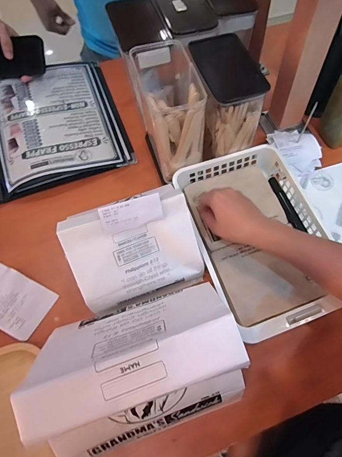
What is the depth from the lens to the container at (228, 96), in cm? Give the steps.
Opposite edges: (223, 34), (240, 150)
True span across the view: about 19.9 cm
Span in the image = sqrt((240 - 223)^2 + (150 - 34)^2) = 117 px
Focal length: about 320 px
Depth = focal length * true span / span in the image = 320 * 19.9 / 117 = 54.4 cm
